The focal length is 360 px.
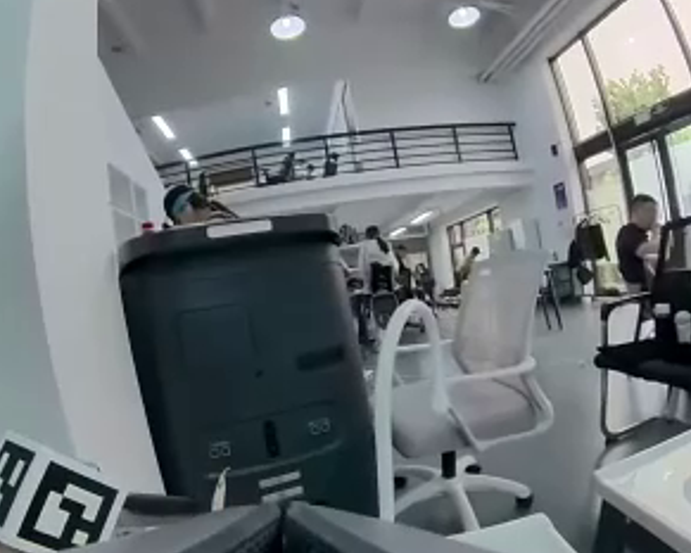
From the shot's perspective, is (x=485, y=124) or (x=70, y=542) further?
(x=485, y=124)

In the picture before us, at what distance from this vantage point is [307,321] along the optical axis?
0.774m

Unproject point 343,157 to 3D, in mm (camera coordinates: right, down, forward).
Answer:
(-15, -2047, 6193)

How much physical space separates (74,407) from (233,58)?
257.81 inches

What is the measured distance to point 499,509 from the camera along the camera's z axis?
1.065 meters

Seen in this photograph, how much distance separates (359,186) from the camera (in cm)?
598.2

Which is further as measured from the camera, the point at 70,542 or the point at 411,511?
the point at 411,511

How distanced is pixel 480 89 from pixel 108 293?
7.447 metres

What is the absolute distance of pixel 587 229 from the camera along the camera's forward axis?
526.3cm

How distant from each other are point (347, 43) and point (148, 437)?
673.8 centimetres

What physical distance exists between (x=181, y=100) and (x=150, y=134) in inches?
30.66

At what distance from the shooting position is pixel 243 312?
715 mm

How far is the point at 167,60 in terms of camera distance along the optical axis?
518.1 cm

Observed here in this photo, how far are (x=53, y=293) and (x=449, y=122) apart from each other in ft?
23.036

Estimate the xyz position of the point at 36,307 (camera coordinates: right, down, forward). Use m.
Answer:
(-0.389, 0.026, 0.356)

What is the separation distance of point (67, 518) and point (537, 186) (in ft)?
23.721

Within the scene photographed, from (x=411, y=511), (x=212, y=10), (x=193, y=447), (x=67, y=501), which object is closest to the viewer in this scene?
(x=67, y=501)

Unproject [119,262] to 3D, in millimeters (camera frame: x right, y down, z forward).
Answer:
(-432, -39, 616)

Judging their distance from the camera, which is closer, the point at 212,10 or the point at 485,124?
the point at 212,10

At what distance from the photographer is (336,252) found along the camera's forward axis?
86.0 cm

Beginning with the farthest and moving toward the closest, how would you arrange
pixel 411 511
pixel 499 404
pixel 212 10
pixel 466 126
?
pixel 466 126 → pixel 212 10 → pixel 411 511 → pixel 499 404

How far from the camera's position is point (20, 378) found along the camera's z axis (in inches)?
13.55

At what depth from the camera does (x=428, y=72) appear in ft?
20.323
